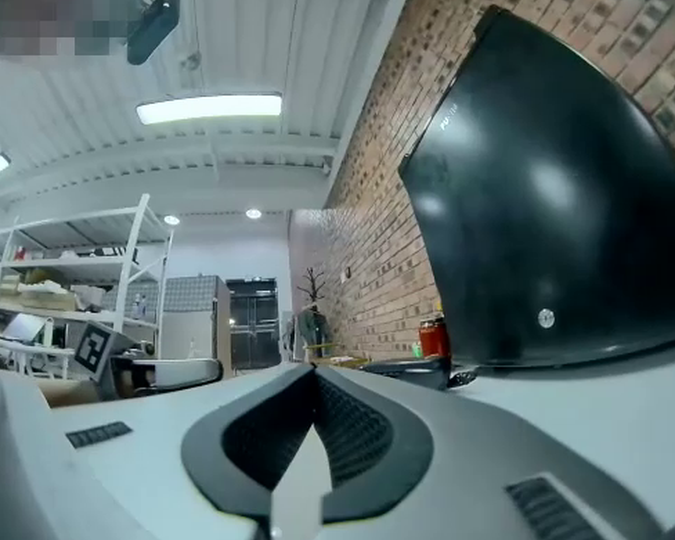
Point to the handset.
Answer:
(414,367)

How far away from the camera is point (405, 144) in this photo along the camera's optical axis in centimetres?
100.3

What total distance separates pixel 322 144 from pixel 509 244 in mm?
2279

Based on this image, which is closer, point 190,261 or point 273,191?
point 273,191

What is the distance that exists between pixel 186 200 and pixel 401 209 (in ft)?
8.159

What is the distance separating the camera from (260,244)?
525.7 centimetres

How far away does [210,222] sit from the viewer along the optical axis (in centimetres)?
496.7

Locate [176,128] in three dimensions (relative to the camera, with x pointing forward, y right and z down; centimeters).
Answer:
(153.1, -163.6, -146.0)

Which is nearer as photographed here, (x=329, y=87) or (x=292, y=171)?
(x=329, y=87)

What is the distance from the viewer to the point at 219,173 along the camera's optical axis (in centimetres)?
201.3

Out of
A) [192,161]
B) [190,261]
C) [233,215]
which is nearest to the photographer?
[192,161]

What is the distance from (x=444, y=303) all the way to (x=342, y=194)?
1.805m

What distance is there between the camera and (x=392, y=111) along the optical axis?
3.487 feet

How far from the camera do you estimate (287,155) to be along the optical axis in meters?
2.238

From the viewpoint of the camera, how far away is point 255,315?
17.881 feet

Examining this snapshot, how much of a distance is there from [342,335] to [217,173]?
87.07 inches

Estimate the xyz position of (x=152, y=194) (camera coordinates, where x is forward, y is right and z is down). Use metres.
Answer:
(1.880, -2.197, -0.898)

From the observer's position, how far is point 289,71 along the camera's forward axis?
52.16 inches
